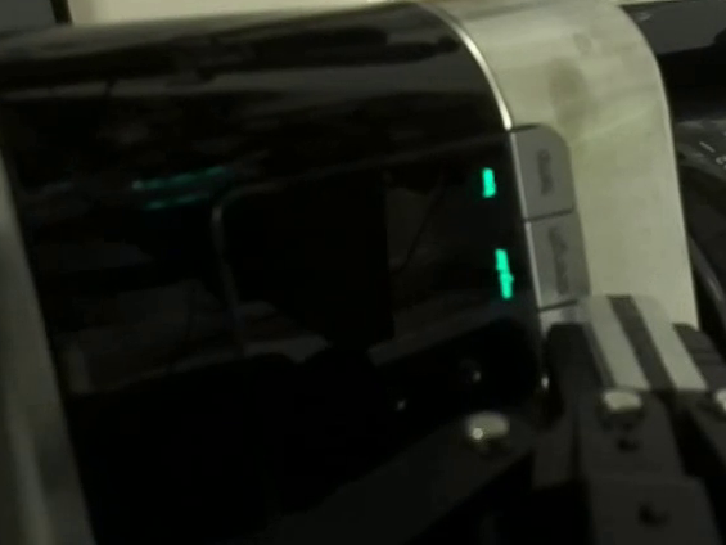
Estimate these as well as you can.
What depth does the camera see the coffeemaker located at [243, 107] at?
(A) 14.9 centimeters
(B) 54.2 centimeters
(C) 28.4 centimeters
A

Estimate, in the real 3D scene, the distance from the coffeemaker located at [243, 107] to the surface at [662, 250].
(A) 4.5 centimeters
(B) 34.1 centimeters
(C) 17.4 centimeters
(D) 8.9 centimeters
D

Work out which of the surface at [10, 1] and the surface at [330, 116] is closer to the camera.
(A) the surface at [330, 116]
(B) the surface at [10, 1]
A

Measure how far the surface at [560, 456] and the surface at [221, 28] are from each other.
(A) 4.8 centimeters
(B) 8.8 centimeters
B

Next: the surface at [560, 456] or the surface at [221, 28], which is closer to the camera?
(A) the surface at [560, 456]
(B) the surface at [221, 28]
A

